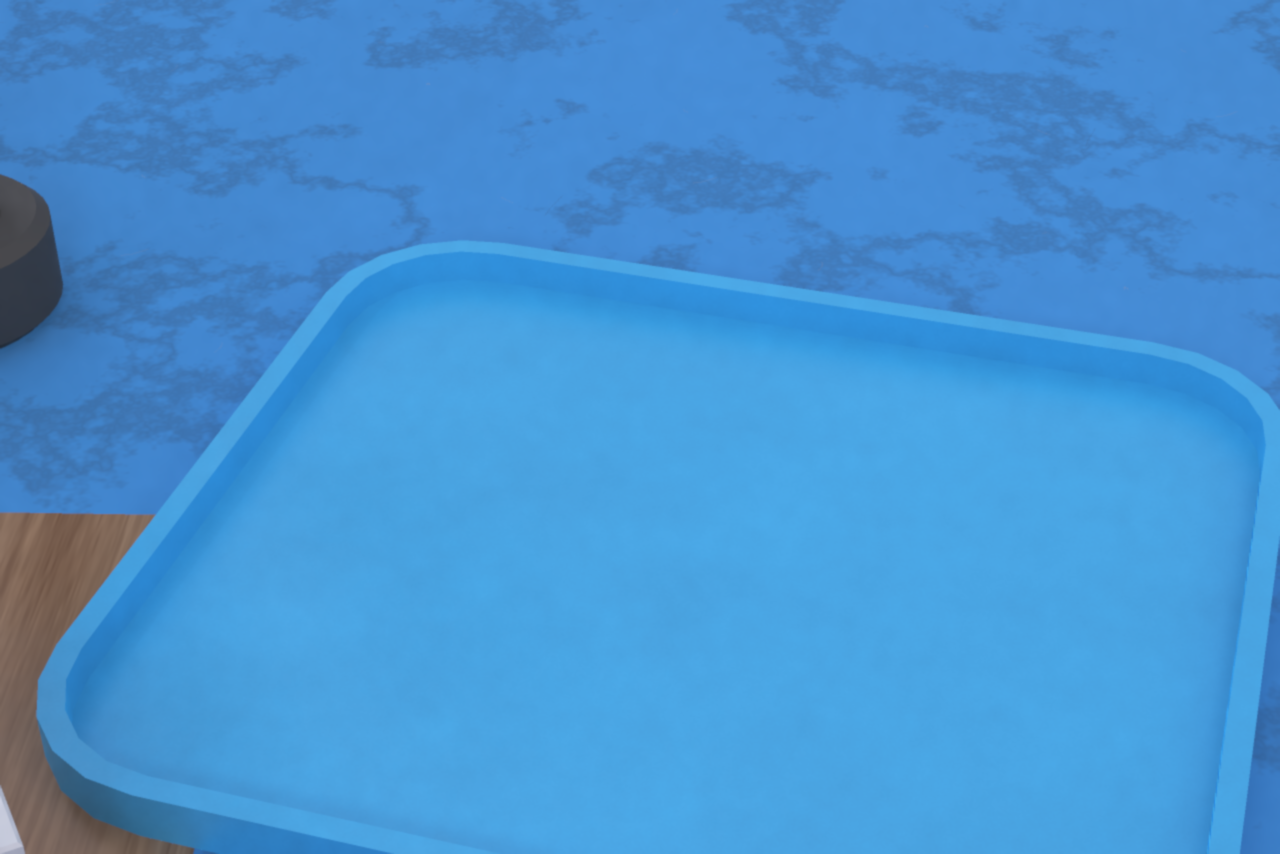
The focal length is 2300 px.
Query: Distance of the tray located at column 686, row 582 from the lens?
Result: About 65.0 cm from the camera.
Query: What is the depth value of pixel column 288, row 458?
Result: Depth: 69.9 cm.
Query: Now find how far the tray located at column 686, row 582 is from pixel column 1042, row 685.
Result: Approximately 10.4 cm.
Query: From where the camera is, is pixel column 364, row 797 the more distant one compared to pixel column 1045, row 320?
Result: no
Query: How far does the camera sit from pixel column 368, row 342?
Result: Depth: 75.0 cm.
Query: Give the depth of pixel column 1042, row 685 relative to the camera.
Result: Maybe 61.4 cm.
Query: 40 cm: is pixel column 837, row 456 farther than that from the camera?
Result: yes
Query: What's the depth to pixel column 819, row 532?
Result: The camera is 66.8 cm from pixel column 819, row 532.
